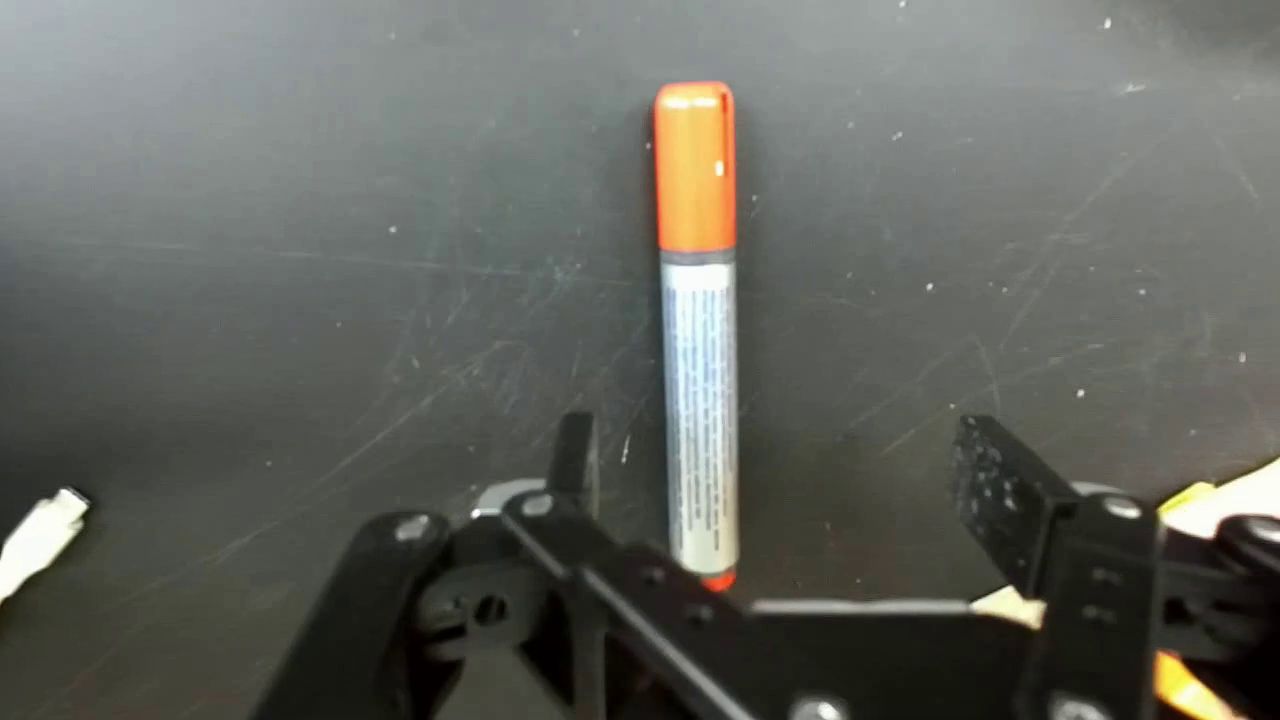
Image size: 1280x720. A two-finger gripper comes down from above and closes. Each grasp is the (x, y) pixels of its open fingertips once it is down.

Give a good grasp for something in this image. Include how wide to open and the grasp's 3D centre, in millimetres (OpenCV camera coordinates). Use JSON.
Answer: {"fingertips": [[620, 356], [774, 346]], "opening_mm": 40, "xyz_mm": [14, -3, 190]}

